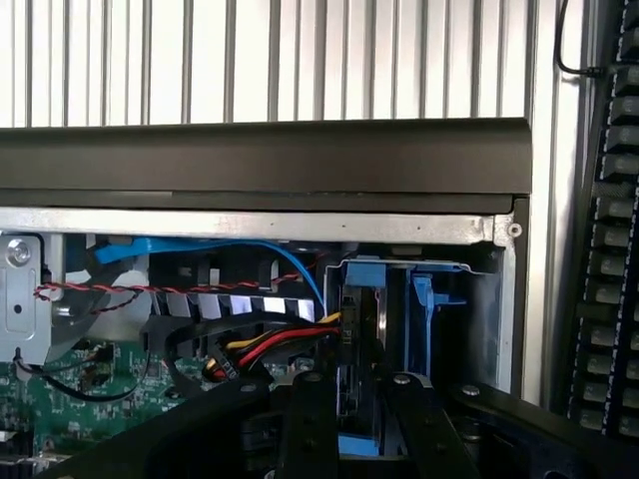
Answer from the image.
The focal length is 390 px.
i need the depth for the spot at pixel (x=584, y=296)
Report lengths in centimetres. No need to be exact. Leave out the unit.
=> 28
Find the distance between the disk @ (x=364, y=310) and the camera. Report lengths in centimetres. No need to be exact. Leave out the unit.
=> 17
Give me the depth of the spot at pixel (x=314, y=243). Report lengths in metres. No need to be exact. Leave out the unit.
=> 0.18
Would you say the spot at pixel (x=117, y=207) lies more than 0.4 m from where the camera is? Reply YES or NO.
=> NO
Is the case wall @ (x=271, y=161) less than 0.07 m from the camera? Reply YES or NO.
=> NO
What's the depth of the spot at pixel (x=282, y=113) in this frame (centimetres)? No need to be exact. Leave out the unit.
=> 33
